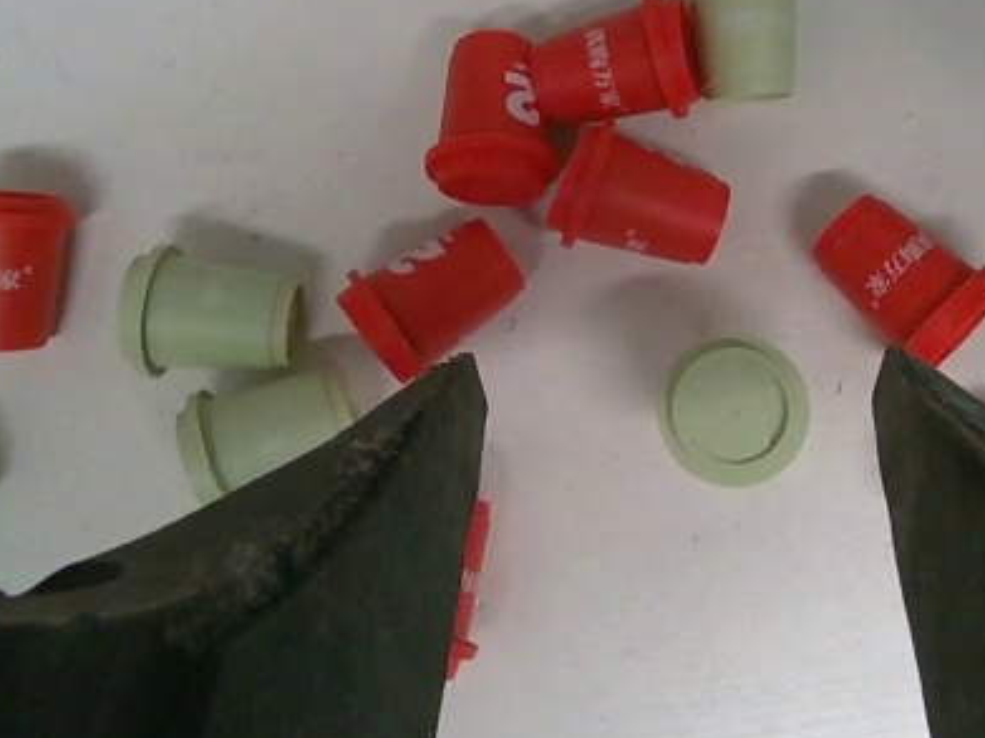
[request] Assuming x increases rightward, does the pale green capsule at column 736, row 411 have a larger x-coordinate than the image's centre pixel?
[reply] Yes
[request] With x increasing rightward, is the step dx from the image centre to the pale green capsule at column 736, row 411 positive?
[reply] Yes
